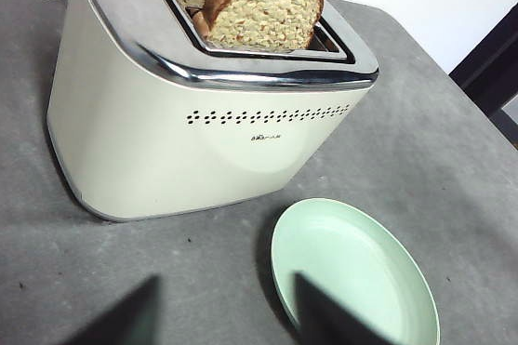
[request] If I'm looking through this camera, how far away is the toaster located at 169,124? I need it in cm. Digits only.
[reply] 27.7
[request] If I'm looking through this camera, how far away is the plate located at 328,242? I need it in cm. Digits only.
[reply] 48.0
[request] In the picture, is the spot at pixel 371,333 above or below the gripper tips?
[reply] below
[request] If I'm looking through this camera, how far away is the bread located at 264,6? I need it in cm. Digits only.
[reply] 29.8
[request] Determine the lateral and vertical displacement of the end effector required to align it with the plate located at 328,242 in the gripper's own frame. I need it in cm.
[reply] right 11.4 / down 16.1
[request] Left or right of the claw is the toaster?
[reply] left
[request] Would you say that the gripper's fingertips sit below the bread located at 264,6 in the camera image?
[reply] yes
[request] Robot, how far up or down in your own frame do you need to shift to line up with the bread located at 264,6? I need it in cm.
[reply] up 8.3
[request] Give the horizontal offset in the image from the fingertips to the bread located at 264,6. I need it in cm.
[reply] right 2.5
